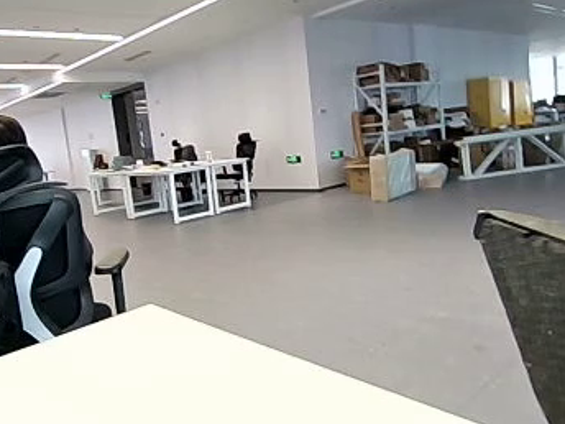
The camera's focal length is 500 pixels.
Judging by eye, the spot at pixel [524, 286] is 8.8 centimeters from the camera.
The depth of the spot at pixel [2, 175] is 123.2 centimeters.
Taking depth into account, the spot at pixel [516, 260] and the spot at pixel [7, 319] are 134.4 centimeters apart.
The spot at pixel [255, 396] lies at a distance from the spot at pixel [2, 175] of about 98.9 centimeters.
Looking through the camera, the spot at pixel [516, 260] is about 9.0 centimeters away.
From where the picture was taken, the spot at pixel [245, 413] is about 57.6 centimeters away.
From the viewpoint of this photo, the spot at pixel [255, 396] is 61.1 centimeters away.
The spot at pixel [101, 408] appears at a camera distance of 60.8 centimeters.
